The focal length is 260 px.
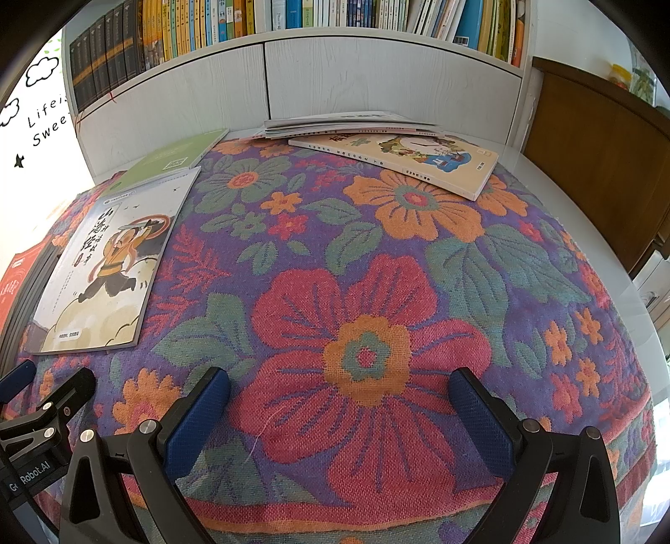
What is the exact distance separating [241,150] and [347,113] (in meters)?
0.204

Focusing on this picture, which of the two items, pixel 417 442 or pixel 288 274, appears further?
pixel 288 274

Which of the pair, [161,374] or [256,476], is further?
[161,374]

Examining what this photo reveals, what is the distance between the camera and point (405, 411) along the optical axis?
0.319 ft

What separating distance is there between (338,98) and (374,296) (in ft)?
1.341

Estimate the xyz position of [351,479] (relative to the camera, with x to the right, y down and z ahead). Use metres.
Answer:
(0.005, 0.070, 0.081)

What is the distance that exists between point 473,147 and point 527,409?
1.060 ft

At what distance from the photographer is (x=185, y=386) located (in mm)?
101

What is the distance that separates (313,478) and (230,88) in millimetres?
525

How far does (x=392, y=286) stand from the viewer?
0.136m

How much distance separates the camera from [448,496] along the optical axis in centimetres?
7.4

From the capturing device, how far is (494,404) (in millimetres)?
72

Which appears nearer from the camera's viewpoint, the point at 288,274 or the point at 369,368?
the point at 369,368

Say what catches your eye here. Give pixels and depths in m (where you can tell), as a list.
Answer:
- white picture book (109, 260)
- brown wooden panel (594, 168)
- green book (175, 157): 0.269 m
- red book (16, 277)
- floral cloth (369, 293): 0.134 m
- cream illustrated book (402, 157): 0.229 m

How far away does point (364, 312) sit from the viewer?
0.127 meters

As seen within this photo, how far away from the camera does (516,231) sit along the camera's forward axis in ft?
0.564

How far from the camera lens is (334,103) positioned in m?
0.360

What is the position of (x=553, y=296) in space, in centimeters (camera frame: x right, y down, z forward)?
(14.9, 0.0, 13.2)
